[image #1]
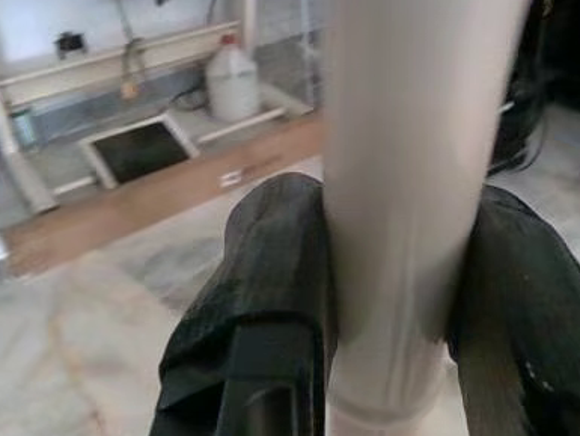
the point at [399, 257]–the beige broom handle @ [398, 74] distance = 1 inch.
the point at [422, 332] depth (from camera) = 4 inches.
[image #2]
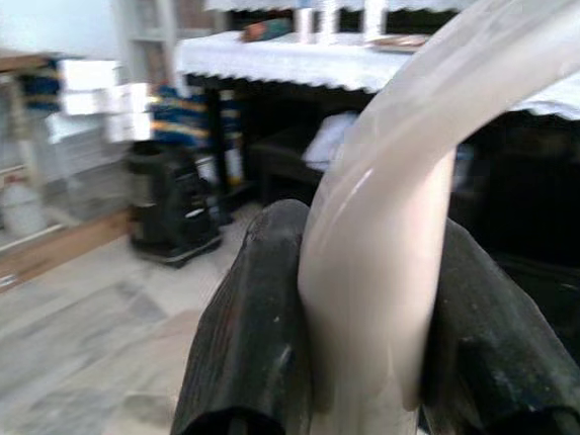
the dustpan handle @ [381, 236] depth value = 2 inches.
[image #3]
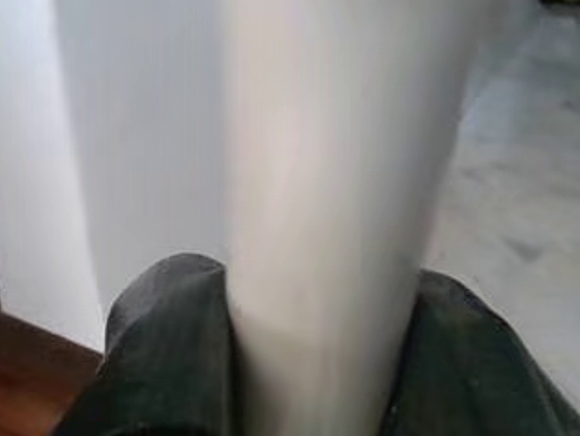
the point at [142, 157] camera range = 32 inches.
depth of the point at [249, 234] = 3 inches.
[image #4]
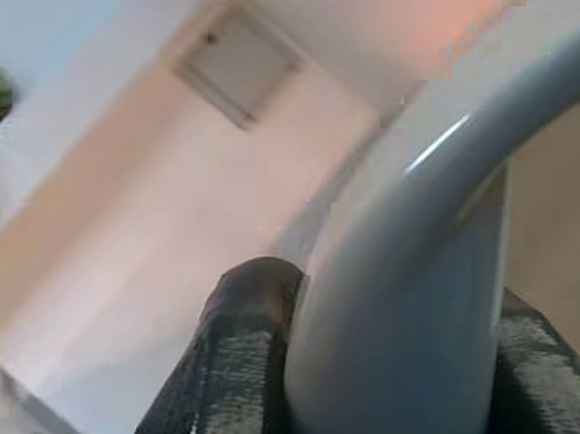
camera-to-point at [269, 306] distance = 3 inches.
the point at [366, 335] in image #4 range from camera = 2 inches.
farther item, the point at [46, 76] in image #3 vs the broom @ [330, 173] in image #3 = The point at [46, 76] in image #3.
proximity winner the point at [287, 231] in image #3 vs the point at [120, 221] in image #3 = The point at [287, 231] in image #3.
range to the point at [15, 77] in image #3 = 28 inches.
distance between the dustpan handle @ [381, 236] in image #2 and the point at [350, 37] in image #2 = 46 inches.
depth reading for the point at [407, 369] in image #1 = 4 inches.
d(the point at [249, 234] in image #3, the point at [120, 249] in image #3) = 30 inches.
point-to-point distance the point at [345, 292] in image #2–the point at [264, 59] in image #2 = 45 inches.
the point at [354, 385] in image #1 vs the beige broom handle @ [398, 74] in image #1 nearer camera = The beige broom handle @ [398, 74] in image #1.
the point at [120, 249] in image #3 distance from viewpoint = 32 inches.
